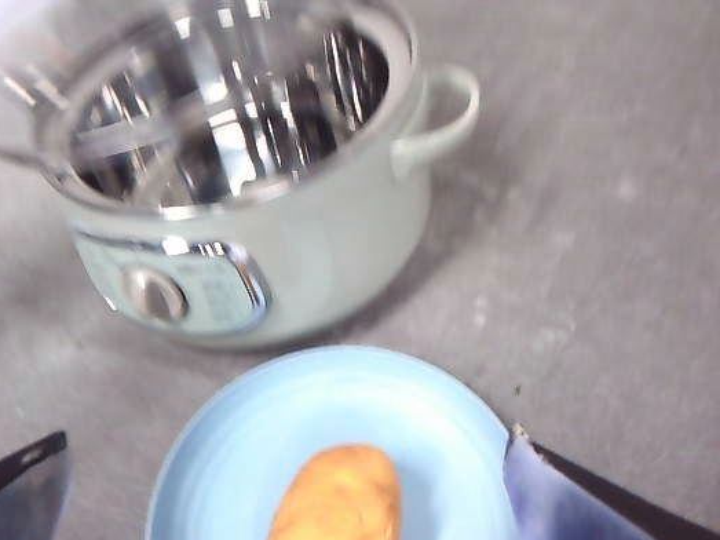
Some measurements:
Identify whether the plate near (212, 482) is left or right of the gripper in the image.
left
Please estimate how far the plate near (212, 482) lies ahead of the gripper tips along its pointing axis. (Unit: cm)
approx. 18.6 centimeters
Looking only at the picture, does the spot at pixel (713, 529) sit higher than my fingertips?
nope
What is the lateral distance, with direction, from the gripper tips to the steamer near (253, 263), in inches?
left 0.8 inches
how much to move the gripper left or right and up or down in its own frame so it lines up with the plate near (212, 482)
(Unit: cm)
left 4.4 centimeters; down 14.0 centimeters
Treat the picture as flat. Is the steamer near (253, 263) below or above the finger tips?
above
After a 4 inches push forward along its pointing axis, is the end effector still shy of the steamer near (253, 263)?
yep
